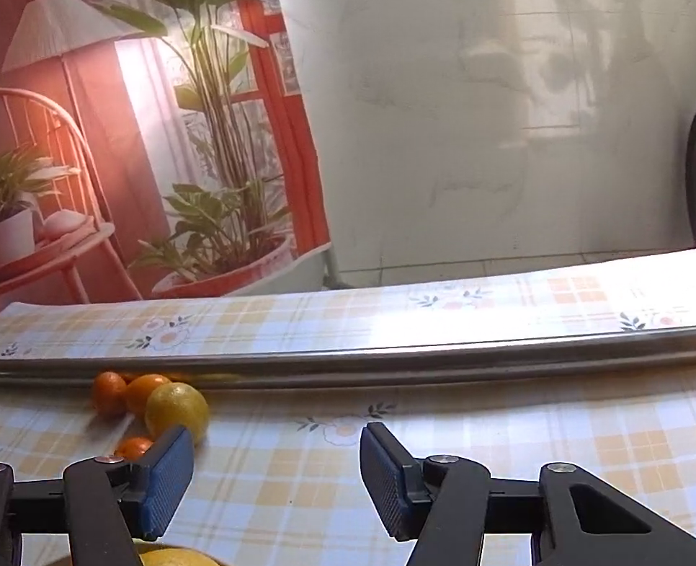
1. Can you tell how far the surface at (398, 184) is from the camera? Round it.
Estimated at 5 feet.
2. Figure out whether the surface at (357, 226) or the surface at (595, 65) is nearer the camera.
It looks like the surface at (595, 65) is nearer.
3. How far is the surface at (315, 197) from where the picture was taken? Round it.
4 feet from the camera.
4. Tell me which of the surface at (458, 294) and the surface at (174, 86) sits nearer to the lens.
That would be the surface at (458, 294).
